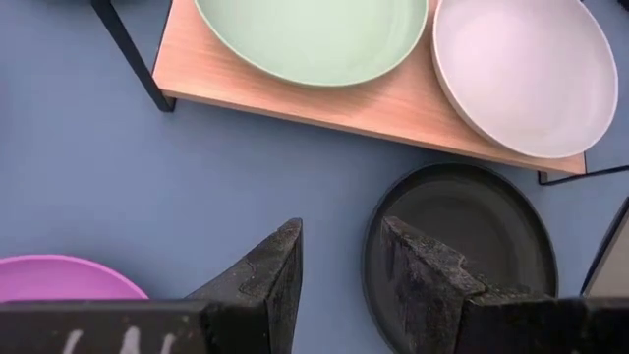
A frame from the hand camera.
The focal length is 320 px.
Tell me the up/down offset of the purple plate at (40, 276) relative to the end effector's line of sight in the wrist image. (Unit: m) Format: JSON Use signs: + is up. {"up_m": -0.09}
What is the projected distance from the fingertips to the purple plate at (40, 276) along the approach direction in m? Format: JSON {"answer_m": 0.10}
How far away does the black plate at (453, 200) sit from the point where this was shot in m? Format: JSON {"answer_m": 0.32}
I need to center on the purple plate at (40, 276). Shift left or right? Format: JSON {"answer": "left"}
What direction, left or right, puts the gripper in line with the black plate at (453, 200)? Format: JSON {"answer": "right"}
